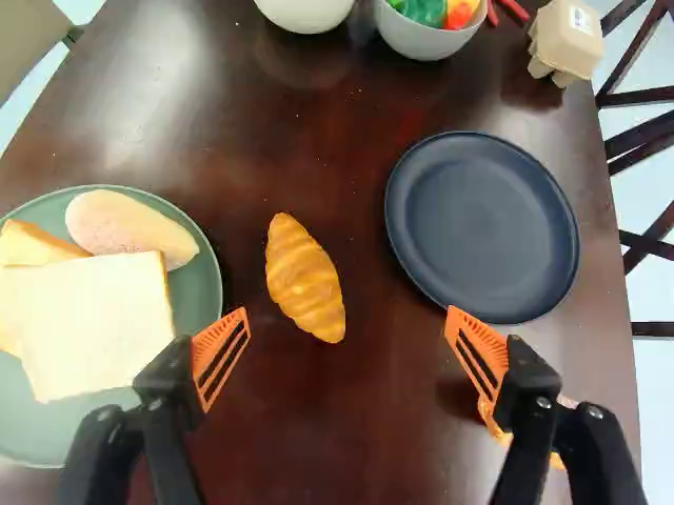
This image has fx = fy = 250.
width check, the orange-brown croissant vs 6in: is it wider Answer: no
Determine the distance from the bun to the orange-brown croissant. Answer: about 5.9in
Estimate depth: the dark blue plate. Answer: about 12.6in
Looking at this picture, how long is the orange-brown croissant? Answer: about 4.7in
Roughly how far is the egg carton from the dark blue plate in the actual scene? Answer: about 12.7in
